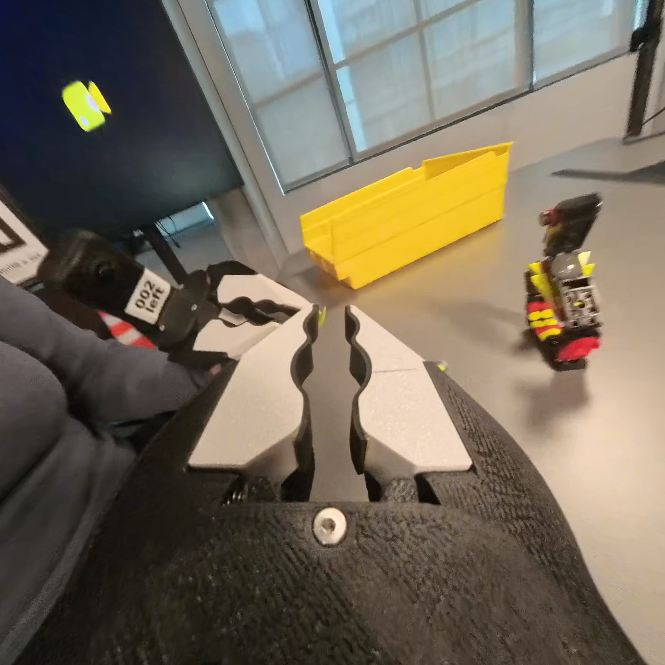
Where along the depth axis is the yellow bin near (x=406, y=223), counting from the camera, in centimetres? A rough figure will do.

39 centimetres

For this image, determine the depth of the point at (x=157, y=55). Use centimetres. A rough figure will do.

110 centimetres

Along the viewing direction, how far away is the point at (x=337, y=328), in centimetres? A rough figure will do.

34 centimetres

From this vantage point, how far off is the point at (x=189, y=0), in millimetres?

2052 millimetres

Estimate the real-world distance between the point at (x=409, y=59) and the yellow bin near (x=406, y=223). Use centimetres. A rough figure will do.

280 centimetres

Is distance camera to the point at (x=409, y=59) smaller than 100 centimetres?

nope

